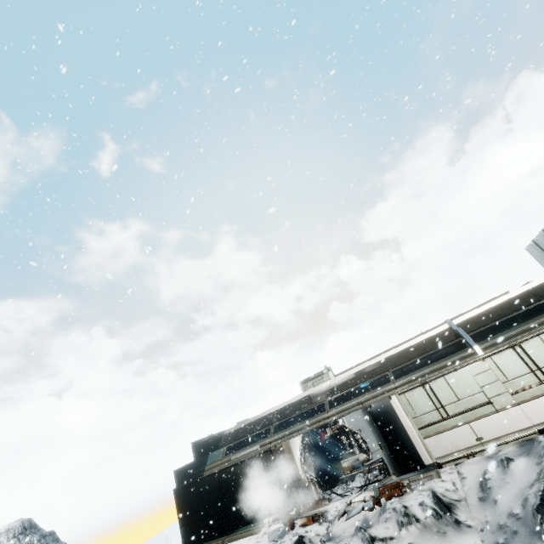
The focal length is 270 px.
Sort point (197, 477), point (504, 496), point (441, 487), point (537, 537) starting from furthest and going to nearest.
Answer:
point (197, 477) > point (441, 487) > point (504, 496) > point (537, 537)

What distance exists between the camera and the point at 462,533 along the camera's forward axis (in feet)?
24.2

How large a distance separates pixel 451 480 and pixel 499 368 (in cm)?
445

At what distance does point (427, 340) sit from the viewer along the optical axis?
14141mm

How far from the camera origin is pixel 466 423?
10.5 meters

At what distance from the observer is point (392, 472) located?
36.6 ft

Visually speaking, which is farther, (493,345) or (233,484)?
(233,484)

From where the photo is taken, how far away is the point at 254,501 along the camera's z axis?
540 inches

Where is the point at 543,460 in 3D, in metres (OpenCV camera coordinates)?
(7.55, 5.23, 7.56)

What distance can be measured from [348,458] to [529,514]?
43.0 feet

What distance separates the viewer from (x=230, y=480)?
1461 centimetres

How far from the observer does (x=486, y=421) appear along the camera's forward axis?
10258 mm

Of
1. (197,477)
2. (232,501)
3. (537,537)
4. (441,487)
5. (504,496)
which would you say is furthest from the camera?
(197,477)

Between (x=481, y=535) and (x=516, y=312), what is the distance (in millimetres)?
8338

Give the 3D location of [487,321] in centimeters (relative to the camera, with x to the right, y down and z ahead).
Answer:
(1009, 233, 1273)

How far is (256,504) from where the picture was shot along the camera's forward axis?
44.8 feet

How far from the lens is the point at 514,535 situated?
653 cm

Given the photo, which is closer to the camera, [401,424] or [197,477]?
[401,424]

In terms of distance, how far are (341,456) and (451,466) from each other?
1097 centimetres

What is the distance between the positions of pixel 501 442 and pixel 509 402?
145 centimetres

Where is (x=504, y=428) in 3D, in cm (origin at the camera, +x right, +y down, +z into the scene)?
(853, 575, 998)

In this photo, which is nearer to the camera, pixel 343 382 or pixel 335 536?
pixel 335 536

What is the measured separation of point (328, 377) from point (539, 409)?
11123 mm
